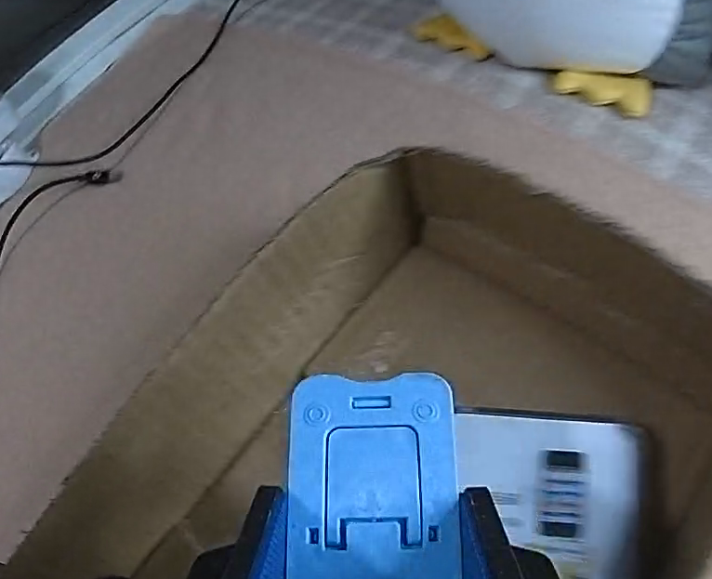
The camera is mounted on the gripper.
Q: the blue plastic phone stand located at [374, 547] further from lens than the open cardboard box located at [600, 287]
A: Nope.
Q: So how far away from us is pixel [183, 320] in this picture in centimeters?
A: Approximately 27.7 cm.
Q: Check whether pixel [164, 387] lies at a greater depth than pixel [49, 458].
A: Nope.
